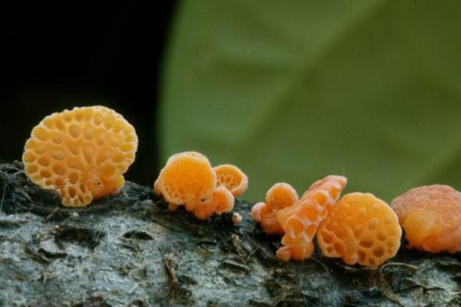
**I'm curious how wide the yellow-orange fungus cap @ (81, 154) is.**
It's about 0.010 meters across.

